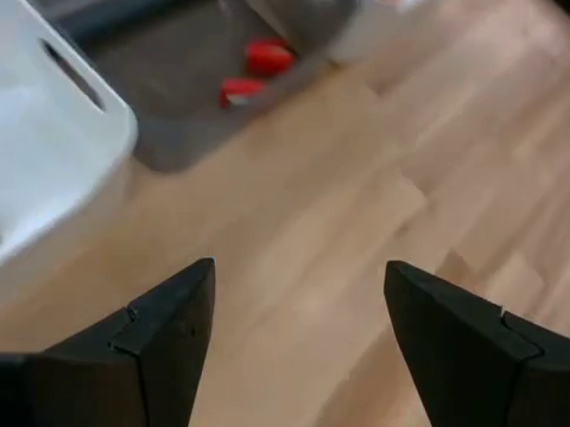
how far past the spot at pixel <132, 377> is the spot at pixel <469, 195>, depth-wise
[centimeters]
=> 30.1
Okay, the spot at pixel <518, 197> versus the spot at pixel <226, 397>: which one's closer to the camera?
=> spot at pixel <226, 397>
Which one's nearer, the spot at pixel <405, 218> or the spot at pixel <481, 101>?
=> spot at pixel <405, 218>
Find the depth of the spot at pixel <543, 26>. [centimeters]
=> 48.3
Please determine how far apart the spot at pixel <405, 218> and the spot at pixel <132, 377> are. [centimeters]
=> 29.8
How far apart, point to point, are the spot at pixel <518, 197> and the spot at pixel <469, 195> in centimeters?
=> 5.5
